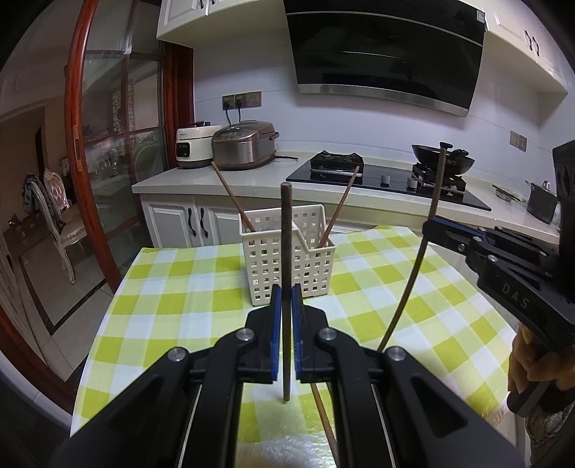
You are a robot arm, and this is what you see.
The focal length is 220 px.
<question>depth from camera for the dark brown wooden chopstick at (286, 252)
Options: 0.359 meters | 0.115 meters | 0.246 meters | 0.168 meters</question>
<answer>0.115 meters</answer>
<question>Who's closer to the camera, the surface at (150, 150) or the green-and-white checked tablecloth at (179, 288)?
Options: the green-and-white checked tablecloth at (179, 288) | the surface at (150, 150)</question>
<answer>the green-and-white checked tablecloth at (179, 288)</answer>
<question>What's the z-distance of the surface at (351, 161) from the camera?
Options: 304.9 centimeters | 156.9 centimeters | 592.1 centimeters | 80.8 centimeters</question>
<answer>80.8 centimeters</answer>
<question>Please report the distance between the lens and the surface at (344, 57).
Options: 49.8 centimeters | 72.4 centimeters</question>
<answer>72.4 centimeters</answer>
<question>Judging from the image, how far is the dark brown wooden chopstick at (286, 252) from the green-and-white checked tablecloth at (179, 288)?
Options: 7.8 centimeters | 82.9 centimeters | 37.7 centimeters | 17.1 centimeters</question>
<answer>37.7 centimeters</answer>
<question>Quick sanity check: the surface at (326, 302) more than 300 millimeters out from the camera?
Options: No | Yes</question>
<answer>Yes</answer>
